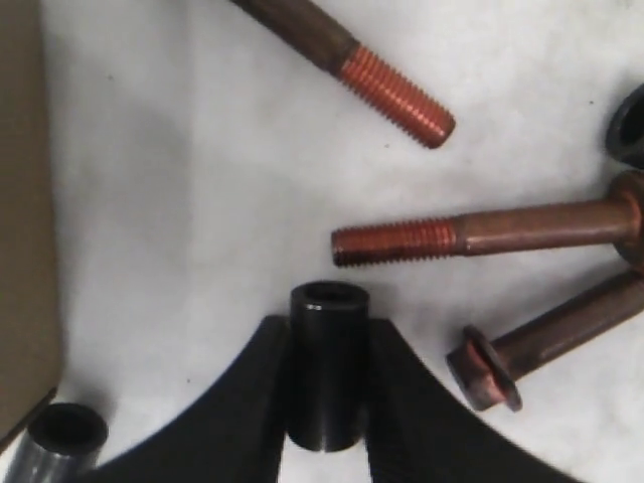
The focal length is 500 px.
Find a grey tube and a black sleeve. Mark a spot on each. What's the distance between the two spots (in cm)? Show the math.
Grey tube: pixel (62, 443), depth ≈ 11.5 cm
Black sleeve: pixel (329, 387), depth ≈ 10.4 cm
Offset in the image plane ≈ 6.3 cm
Depth offset = 11.5 - 10.4 = 1.1 cm
Straight-line distance = √(offset in the image plane² + depth offset²) = √(6.3² + 1.1²) = 6.4 cm
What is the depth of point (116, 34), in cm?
10.8
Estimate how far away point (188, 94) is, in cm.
11.1
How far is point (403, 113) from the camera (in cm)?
10.6
